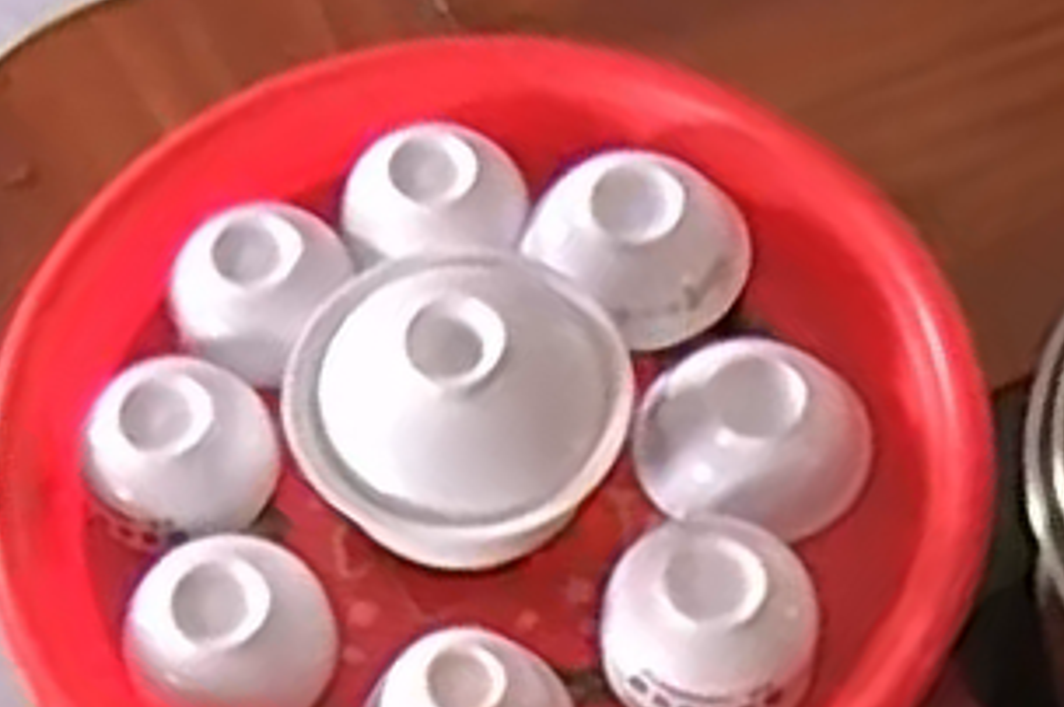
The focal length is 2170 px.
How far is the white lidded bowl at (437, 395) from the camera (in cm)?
55.6
